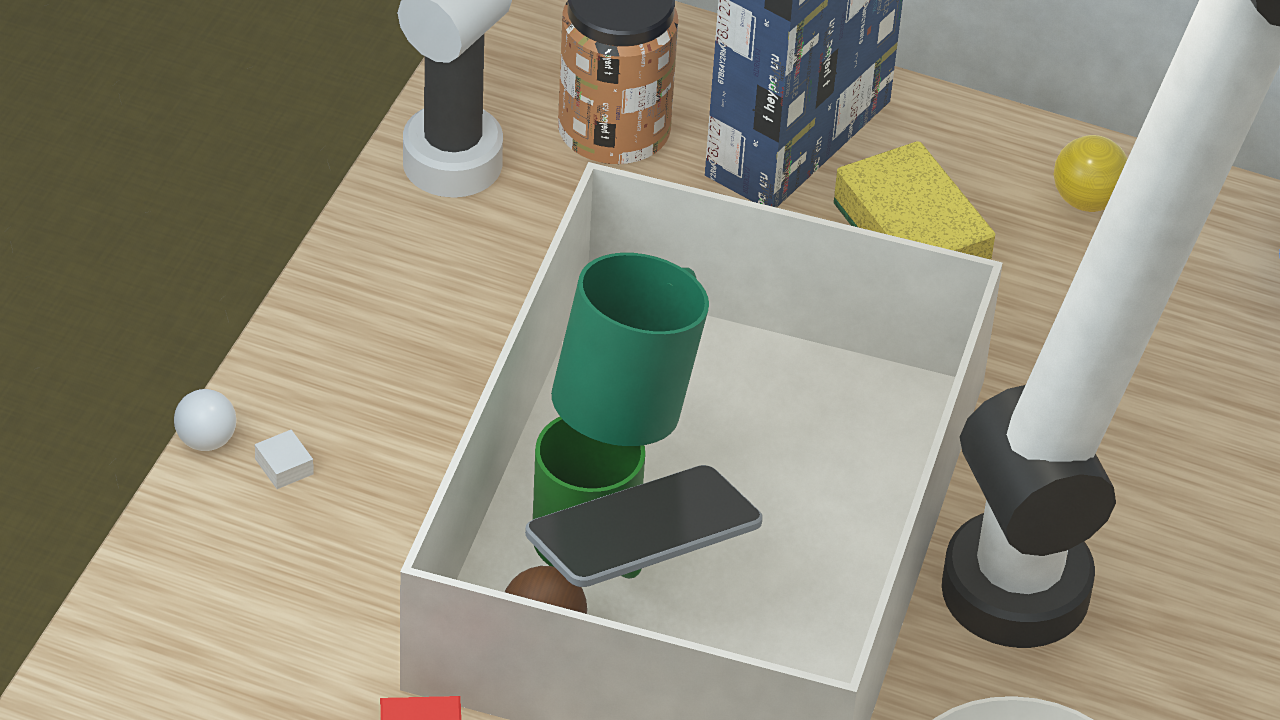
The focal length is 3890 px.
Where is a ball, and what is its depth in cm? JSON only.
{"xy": [205, 420], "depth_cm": 266.5}
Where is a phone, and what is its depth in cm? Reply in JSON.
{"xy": [643, 525], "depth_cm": 254.2}
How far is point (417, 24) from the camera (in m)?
2.775
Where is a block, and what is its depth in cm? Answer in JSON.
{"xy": [284, 459], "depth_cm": 267.3}
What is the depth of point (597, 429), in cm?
258.3
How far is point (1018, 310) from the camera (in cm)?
282.6
